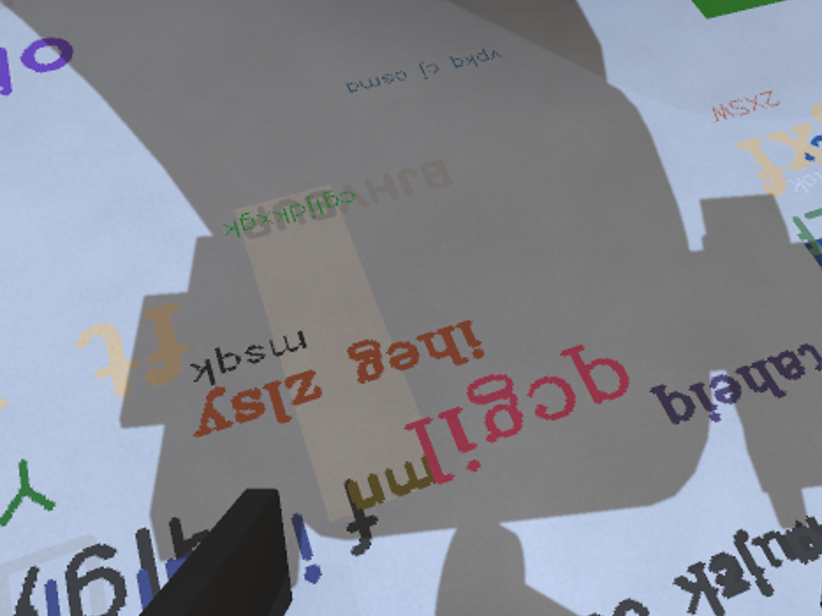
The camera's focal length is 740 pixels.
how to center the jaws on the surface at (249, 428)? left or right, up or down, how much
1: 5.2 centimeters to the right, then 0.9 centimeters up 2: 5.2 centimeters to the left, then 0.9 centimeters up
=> 2
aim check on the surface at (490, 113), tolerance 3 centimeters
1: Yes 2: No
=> 2
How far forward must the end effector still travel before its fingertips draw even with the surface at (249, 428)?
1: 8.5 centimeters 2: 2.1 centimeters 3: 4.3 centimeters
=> 2
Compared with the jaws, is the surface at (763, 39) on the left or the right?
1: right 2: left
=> 1
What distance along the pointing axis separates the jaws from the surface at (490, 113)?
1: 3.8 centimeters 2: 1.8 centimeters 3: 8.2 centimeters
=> 3
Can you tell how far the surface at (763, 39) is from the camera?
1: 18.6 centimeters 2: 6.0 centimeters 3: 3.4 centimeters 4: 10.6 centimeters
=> 1
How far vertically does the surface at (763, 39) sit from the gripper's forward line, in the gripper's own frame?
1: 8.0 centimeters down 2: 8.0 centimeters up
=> 2
